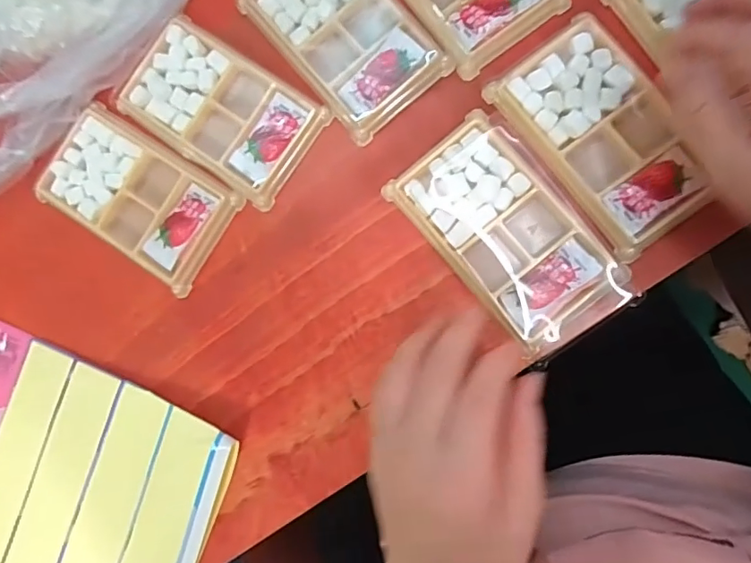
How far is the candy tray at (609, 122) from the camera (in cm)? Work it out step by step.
Opposite edges: (535, 52), (681, 222)
Real span ≈ 13.3 cm
Span in the image = √((681 - 535)² + (222 - 52)²) = 224 px
Focal length ≈ 510 px
Depth = focal length · real span / span in the image = 510 · 13.3 / 224 = 30.3 cm
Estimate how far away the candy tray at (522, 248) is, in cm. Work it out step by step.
Opposite edges: (432, 150), (590, 327)
Real span ≈ 14.5 cm
Span in the image = √((590 - 432)² + (327 - 150)²) = 237 px
Depth = focal length · real span / span in the image = 510 · 14.5 / 237 = 31.2 cm
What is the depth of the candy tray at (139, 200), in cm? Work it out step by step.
Opposite edges: (59, 146), (213, 249)
Real span ≈ 12.7 cm
Span in the image = √((213 - 59)² + (249 - 146)²) = 185 px
Depth = focal length · real span / span in the image = 510 · 12.7 / 185 = 35.0 cm
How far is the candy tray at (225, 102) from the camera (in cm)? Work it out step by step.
Opposite edges: (144, 56), (299, 162)
Real span ≈ 12.6 cm
Span in the image = √((299 - 144)² + (162 - 56)²) = 188 px
Depth = focal length · real span / span in the image = 510 · 12.6 / 188 = 34.2 cm
